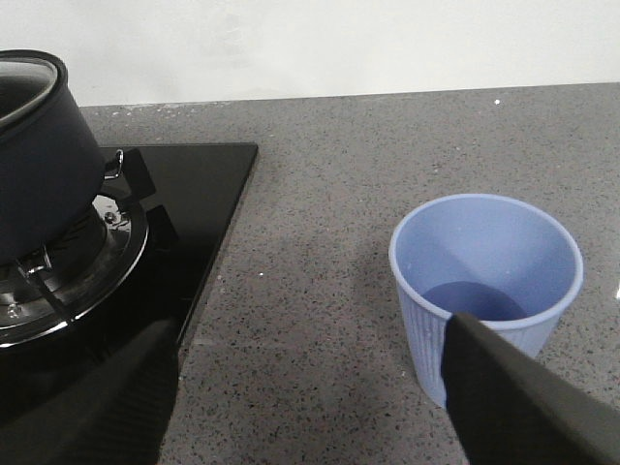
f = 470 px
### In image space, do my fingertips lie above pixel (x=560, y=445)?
Yes.

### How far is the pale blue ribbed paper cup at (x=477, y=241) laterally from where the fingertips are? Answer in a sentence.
The TCP must translate sideways to align with the pale blue ribbed paper cup, by 9.0 centimetres right.

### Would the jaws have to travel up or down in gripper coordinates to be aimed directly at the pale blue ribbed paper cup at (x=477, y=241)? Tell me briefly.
The gripper should go down.

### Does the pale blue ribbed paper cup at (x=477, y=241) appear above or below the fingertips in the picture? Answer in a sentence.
The pale blue ribbed paper cup at (x=477, y=241) appears above the fingertips in the picture.

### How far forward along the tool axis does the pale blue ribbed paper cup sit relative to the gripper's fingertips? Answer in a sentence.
The remaining forward travel before the fingers are even with the pale blue ribbed paper cup is 13.9 centimetres.

